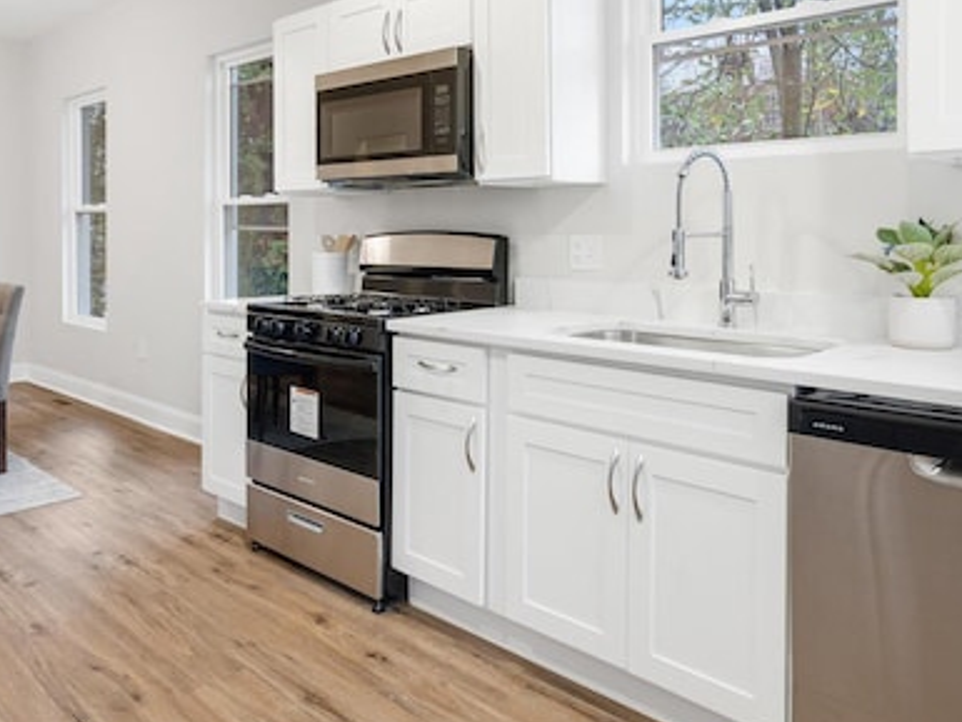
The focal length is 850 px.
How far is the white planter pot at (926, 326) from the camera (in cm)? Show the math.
Edges: (887, 322), (957, 322)
True size ≈ 17.2 cm
Apparent size = 957 - 887 = 70 px
Depth = focal length * true size / apparent size = 850 * 17.2 / 70 = 208.9 cm
